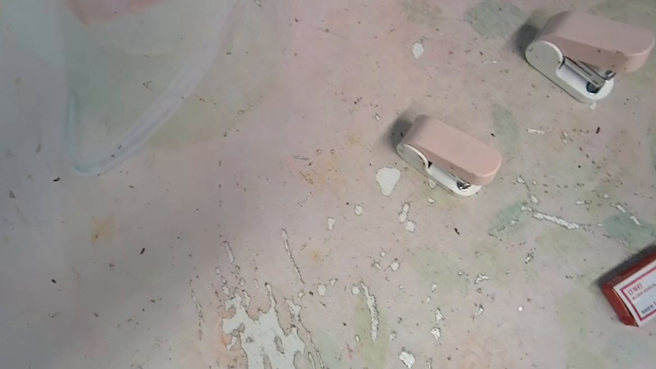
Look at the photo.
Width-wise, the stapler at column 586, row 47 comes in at 2.3 inches.
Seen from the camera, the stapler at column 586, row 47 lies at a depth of 10.0 inches.
